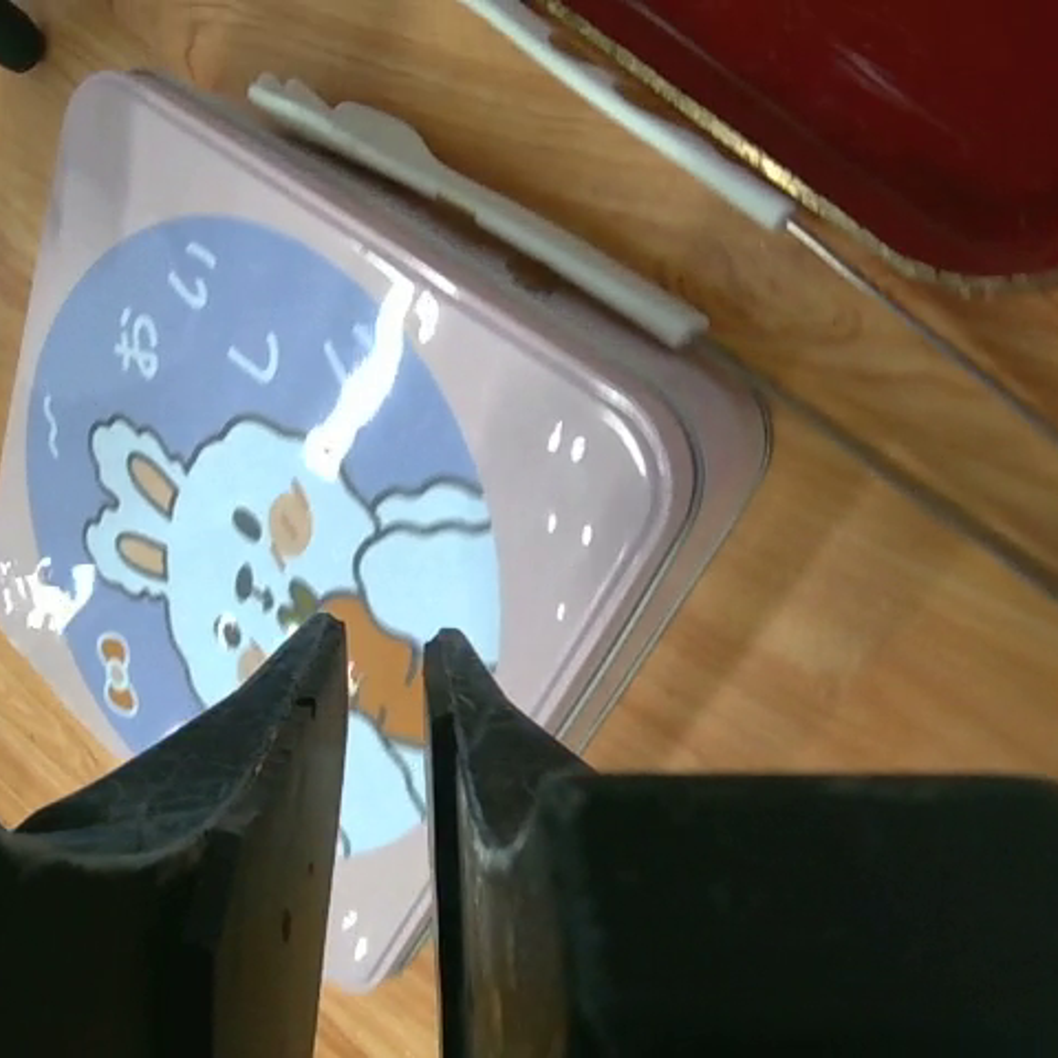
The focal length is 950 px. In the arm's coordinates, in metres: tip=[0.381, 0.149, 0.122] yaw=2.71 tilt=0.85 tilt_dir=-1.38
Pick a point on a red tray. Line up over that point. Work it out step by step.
Red tray: at (990, 126)
Spot straight below the gripper: (524, 571)
Gap right in the picture ≈ 0.068 m
Gap up in the picture ≈ 0.083 m
Picture right, in the arm's axes = (cos(yaw), sin(yaw)) = (cos(2.71), sin(2.71)) = (-0.908, 0.418)
Picture up, in the arm's axes = (-sin(yaw), cos(yaw)) = (-0.418, -0.908)
Move = gap right × picture right + gap up × picture up = 0.068 × (-0.908, 0.418) + 0.083 × (-0.418, -0.908) = (-0.096, -0.047) m
Target = tip + move = (0.381, 0.149) + (-0.096, -0.047) = (0.285, 0.102) m
Distance to move = √((-0.096)² + (-0.047)²) = 0.107 m
Already lined up (within 0.02 m)? 0.107 ≥ 0.02, so no
